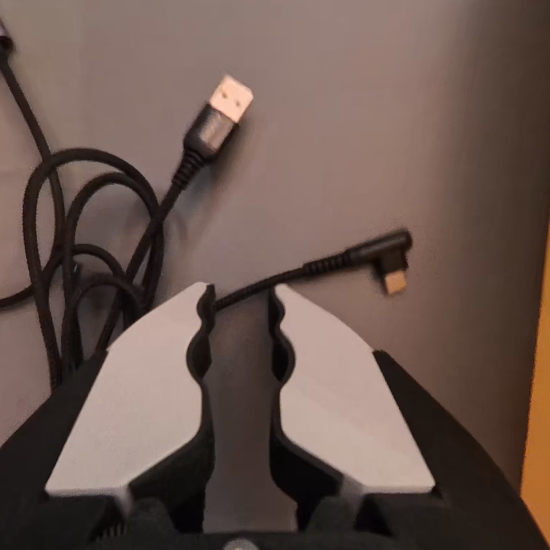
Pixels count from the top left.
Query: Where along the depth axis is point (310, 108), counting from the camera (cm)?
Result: 15.0cm
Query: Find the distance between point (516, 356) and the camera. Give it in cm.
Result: 14.1cm
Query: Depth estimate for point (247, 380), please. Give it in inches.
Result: 5.8in
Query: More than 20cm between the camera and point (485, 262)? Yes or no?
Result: no
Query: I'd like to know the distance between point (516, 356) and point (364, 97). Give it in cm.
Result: 11.3cm
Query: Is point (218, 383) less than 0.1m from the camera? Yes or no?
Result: no
